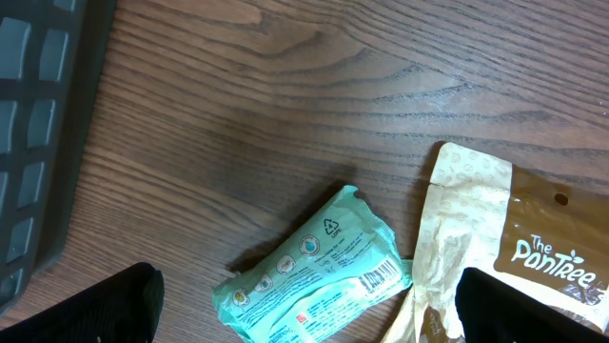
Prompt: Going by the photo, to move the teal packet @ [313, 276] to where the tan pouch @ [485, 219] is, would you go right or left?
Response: right

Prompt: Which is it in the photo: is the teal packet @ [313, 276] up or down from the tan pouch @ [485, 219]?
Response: down

